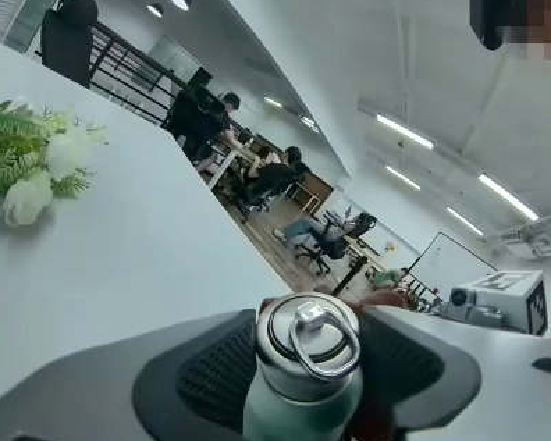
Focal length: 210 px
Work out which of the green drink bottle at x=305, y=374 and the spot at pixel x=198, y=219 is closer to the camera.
the green drink bottle at x=305, y=374
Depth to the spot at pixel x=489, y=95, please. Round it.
around 1.9 m
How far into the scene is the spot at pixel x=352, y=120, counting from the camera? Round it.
around 5.0 m
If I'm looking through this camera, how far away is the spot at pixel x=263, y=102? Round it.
around 5.8 m
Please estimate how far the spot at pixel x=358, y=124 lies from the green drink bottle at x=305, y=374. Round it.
around 6.2 m
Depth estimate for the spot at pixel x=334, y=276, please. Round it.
around 3.3 m
